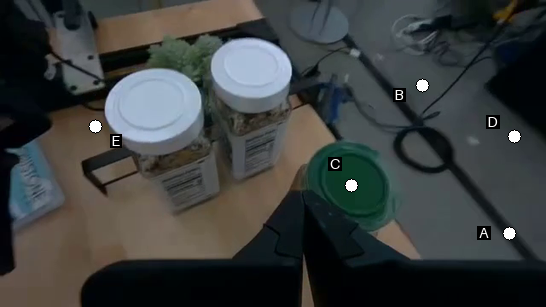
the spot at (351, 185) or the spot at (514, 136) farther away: spot at (514, 136)
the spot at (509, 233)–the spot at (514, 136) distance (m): 0.61
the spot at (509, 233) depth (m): 1.25
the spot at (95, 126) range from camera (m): 0.40
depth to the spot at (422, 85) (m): 1.64
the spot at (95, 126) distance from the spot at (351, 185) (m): 0.41
